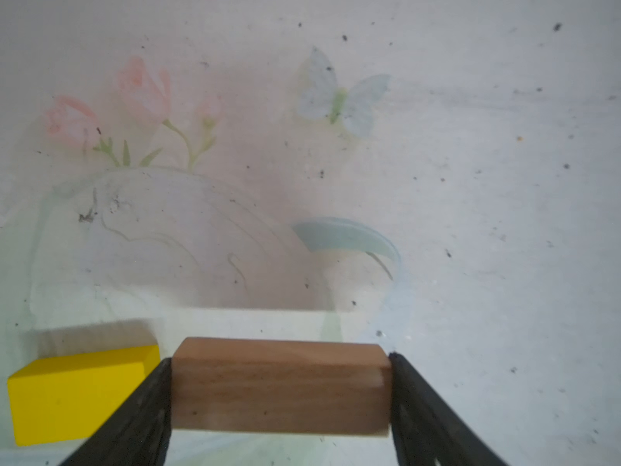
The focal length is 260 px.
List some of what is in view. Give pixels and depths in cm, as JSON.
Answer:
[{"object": "tan plank", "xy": [282, 387], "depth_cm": 8.9}, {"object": "yellow bar", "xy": [80, 395], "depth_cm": 10.6}]

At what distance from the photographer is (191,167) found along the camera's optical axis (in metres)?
0.120

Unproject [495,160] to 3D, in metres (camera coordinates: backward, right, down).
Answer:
(-0.140, 0.091, -0.034)

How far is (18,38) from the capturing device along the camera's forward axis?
0.105m

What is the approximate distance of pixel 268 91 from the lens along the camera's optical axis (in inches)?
4.83

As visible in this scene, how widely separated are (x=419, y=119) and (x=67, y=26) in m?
0.173

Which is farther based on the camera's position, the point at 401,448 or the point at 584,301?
the point at 584,301

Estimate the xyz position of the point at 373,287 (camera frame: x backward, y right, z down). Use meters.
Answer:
(-0.136, 0.030, 0.025)

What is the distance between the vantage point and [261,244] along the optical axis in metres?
0.127

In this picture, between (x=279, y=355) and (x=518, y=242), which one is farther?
(x=518, y=242)

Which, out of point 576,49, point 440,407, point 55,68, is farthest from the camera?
point 576,49

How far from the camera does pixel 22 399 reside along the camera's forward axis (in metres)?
0.103

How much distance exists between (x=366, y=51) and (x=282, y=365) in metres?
0.135

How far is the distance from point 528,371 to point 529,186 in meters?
0.088

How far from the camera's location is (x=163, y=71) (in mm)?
115

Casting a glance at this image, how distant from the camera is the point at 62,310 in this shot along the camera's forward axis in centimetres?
11.6

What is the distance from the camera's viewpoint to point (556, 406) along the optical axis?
0.502 ft

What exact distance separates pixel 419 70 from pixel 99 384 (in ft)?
0.657
